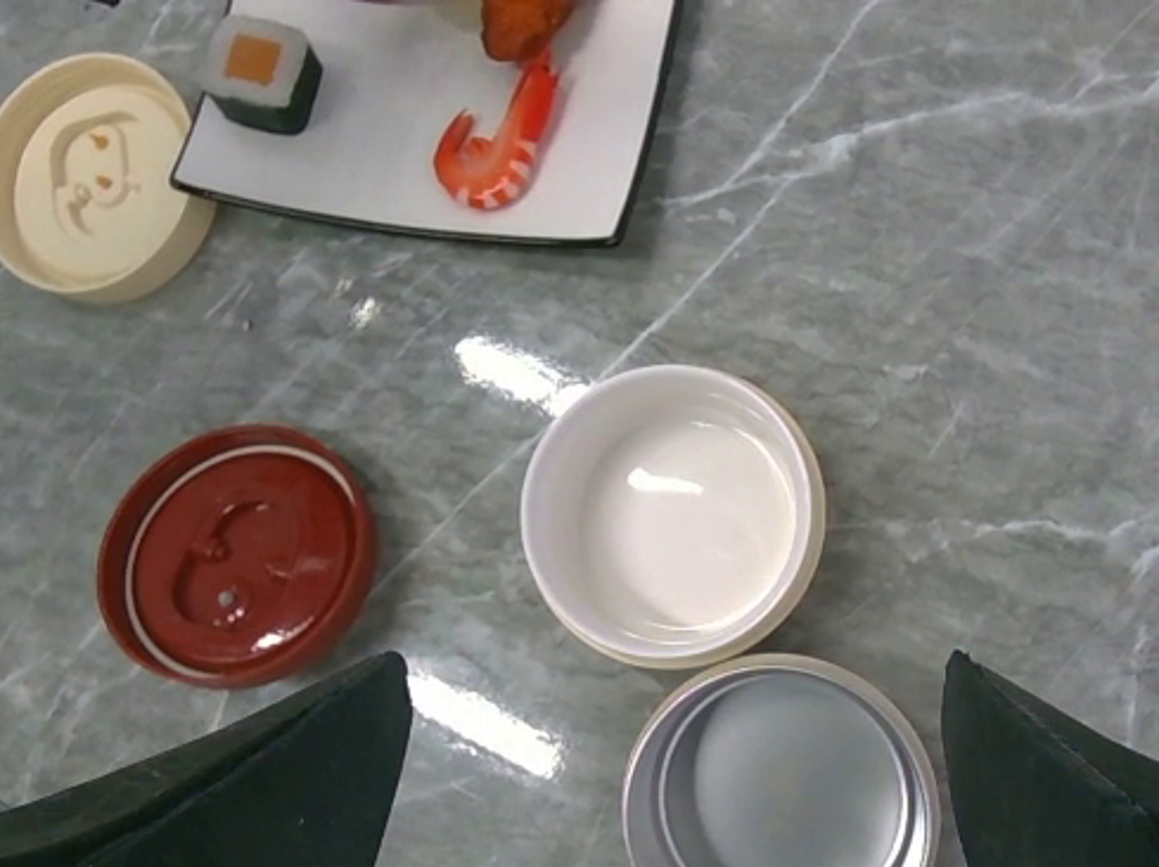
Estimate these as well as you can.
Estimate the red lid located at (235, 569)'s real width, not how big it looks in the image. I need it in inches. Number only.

4.8

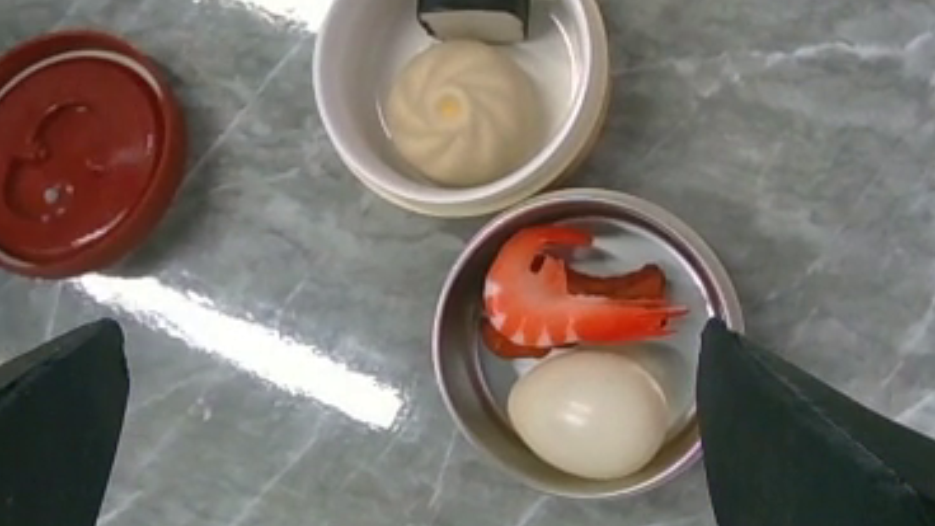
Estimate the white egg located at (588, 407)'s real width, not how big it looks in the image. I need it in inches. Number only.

2.4

